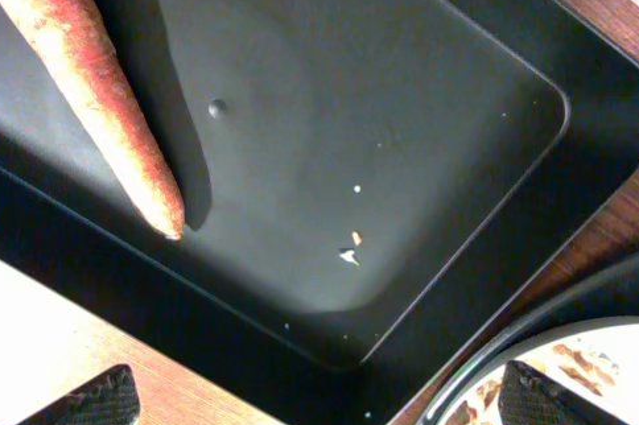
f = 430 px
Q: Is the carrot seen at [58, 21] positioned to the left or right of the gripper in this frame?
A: Left.
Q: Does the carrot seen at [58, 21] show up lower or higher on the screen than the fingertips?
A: Higher.
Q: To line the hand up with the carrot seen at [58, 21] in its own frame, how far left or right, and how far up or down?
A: 9.1 centimeters to the left and 7.4 centimeters up.
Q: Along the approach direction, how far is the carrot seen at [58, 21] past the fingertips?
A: Approximately 9.4 centimeters.
